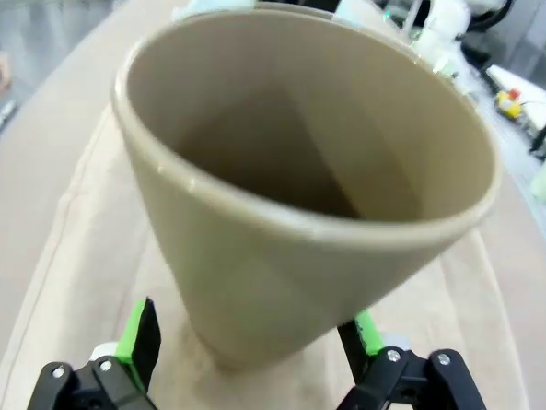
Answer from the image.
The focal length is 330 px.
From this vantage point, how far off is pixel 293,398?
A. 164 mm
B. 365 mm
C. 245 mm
A. 164 mm
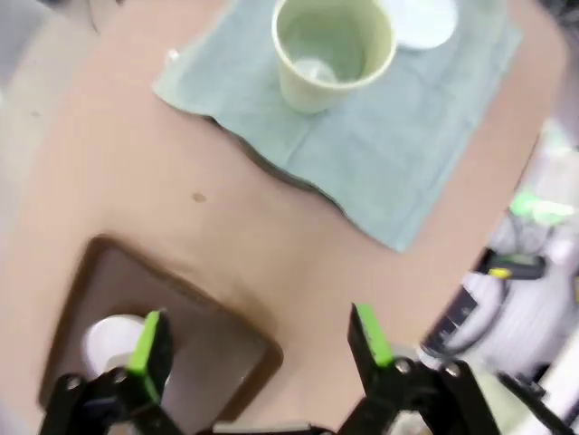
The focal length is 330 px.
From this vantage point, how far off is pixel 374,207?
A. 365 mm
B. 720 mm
A. 365 mm
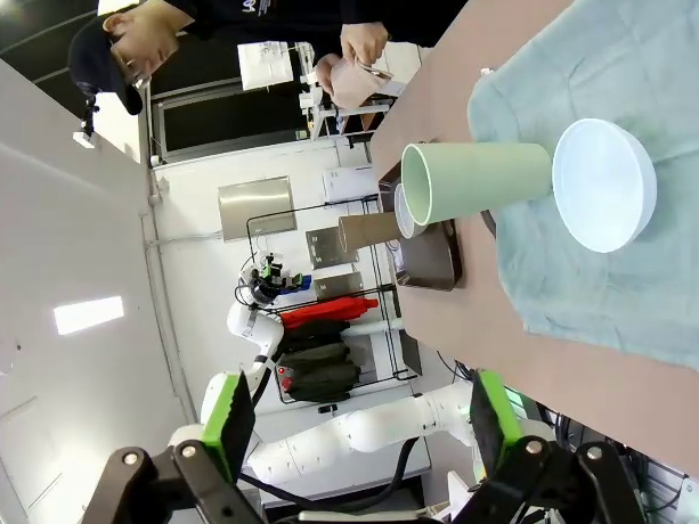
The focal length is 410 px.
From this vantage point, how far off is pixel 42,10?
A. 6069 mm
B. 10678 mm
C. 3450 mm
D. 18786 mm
C. 3450 mm
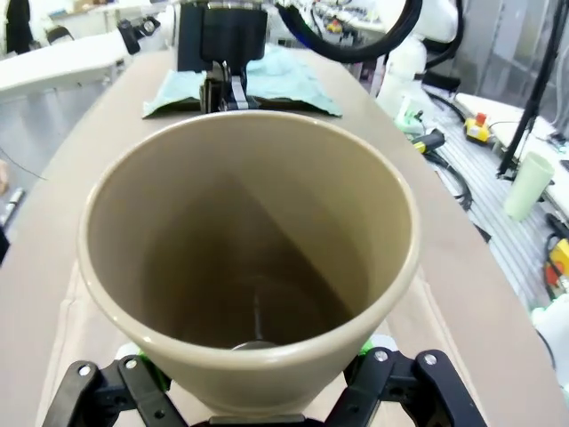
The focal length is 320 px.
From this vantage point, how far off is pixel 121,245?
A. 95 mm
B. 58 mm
A. 95 mm
